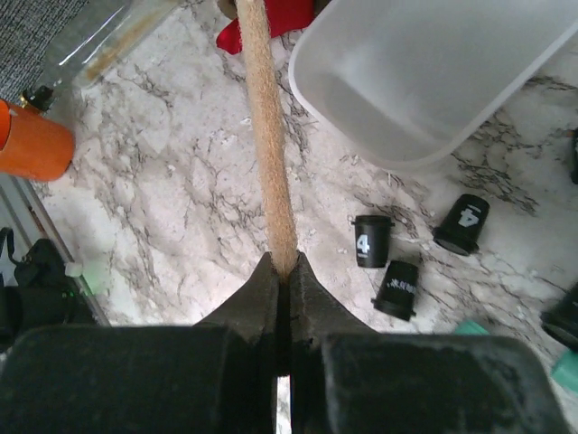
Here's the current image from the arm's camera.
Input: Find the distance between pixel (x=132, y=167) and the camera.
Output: Roughly 43.6 centimetres from the viewpoint.
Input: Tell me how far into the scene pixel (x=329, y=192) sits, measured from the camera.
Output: About 33.8 centimetres.
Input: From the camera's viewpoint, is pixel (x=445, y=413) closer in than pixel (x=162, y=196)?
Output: yes
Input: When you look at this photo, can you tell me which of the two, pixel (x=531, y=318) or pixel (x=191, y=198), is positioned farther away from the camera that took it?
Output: Probably pixel (x=191, y=198).
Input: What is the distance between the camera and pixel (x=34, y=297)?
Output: It's 39.7 centimetres away.
